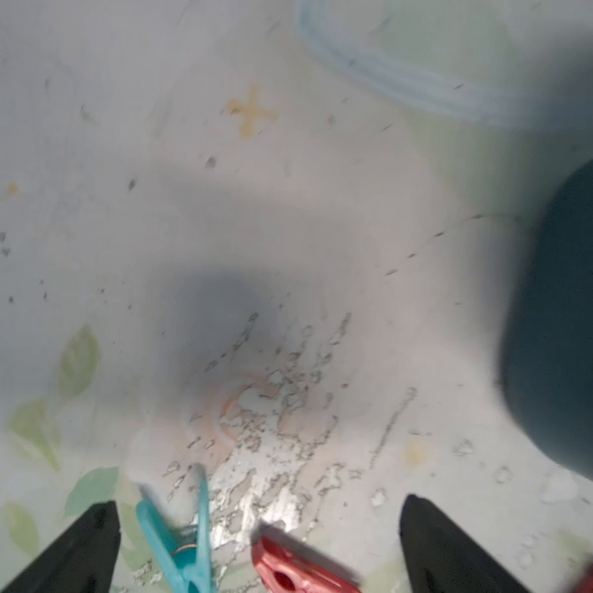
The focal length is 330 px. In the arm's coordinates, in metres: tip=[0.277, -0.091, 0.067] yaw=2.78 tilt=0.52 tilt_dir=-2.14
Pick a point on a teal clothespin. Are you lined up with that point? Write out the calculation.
Teal clothespin: at (185, 561)
Where the gripper would land: (244, 435)
Offset right in the picture ≈ -0.026 m
Offset up in the picture ≈ -0.049 m
Picture right, in the arm's axes = (cos(yaw), sin(yaw)) = (cos(2.78), sin(2.78)) = (-0.935, 0.354)
Picture up, in the arm's axes = (-sin(yaw), cos(yaw)) = (-0.354, -0.935)
Move = offset right × picture right + offset up × picture up = -0.026 × (-0.935, 0.354) + (-0.049) × (-0.354, -0.935) = (0.042, 0.037) m
Goal = tip + move = (0.277, -0.091) + (0.042, 0.037) = (0.319, -0.054) m
Length of the move = √(0.042² + 0.037²) = 0.056 m
Lined up (within 0.02 m)? 0.056 ≥ 0.02, so no
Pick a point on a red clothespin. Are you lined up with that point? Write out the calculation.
Red clothespin: at (286, 573)
Where the gripper would land: (244, 435)
Offset right in the picture ≈ 0.019 m
Offset up in the picture ≈ -0.057 m
Picture right, in the arm's axes = (cos(yaw), sin(yaw)) = (cos(2.78), sin(2.78)) = (-0.935, 0.354)
Picture up, in the arm's axes = (-sin(yaw), cos(yaw)) = (-0.354, -0.935)
Move = offset right × picture right + offset up × picture up = 0.019 × (-0.935, 0.354) + (-0.057) × (-0.354, -0.935) = (0.002, 0.060) m
Goal = tip + move = (0.277, -0.091) + (0.002, 0.060) = (0.279, -0.031) m
Length of the move = √(0.002² + 0.060²) = 0.060 m
Lined up (within 0.02 m)? 0.060 ≥ 0.02, so no
